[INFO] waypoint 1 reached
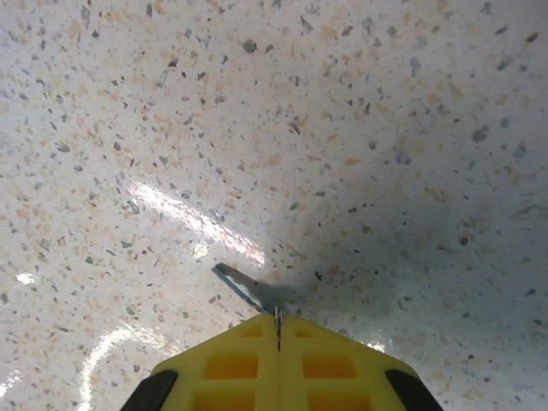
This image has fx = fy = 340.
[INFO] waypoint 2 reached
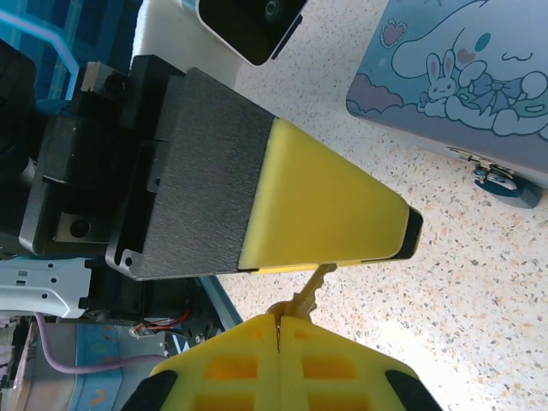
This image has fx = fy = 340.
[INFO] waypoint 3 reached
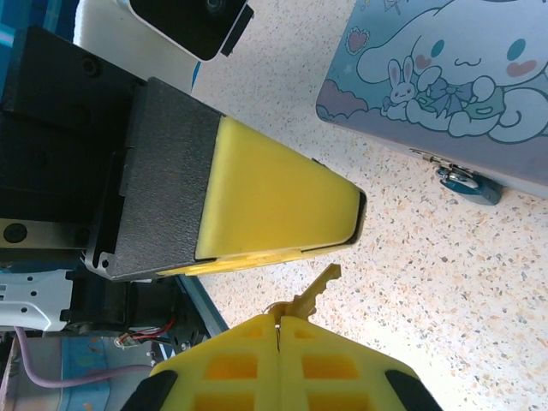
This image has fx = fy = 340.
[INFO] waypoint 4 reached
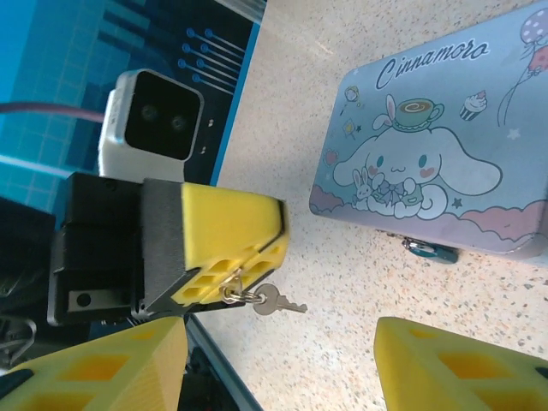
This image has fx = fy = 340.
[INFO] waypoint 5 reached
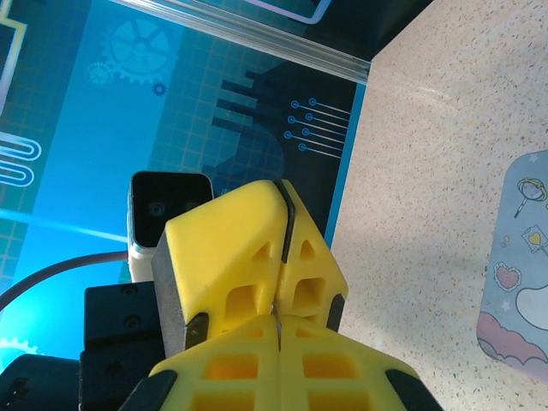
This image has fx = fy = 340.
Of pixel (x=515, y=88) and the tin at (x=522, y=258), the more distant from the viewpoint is pixel (x=515, y=88).
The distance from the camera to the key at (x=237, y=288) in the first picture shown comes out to 4.3 inches.
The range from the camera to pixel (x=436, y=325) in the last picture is 13.9 inches.
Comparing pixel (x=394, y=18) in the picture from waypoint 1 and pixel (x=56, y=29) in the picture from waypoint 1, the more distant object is pixel (x=56, y=29) in the picture from waypoint 1.
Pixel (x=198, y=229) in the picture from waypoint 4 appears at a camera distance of 4.9 inches.
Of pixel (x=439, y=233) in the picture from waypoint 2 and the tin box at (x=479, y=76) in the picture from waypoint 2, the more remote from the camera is pixel (x=439, y=233) in the picture from waypoint 2.
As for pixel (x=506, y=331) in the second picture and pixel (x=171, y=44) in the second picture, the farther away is pixel (x=506, y=331) in the second picture.
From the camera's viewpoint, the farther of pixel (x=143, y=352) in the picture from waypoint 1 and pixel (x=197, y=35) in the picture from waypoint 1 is pixel (x=143, y=352) in the picture from waypoint 1.
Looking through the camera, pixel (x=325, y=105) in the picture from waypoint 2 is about 13.6 inches away.
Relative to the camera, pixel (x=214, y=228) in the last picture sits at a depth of 3.6 inches.
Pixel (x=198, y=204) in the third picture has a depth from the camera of 3.0 inches.
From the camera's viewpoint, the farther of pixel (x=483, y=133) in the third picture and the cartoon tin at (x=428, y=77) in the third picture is the cartoon tin at (x=428, y=77) in the third picture.
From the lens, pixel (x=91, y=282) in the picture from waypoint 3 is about 16.0 inches away.
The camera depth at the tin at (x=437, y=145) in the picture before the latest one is 7.8 inches.
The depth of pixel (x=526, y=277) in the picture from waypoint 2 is 7.1 inches.
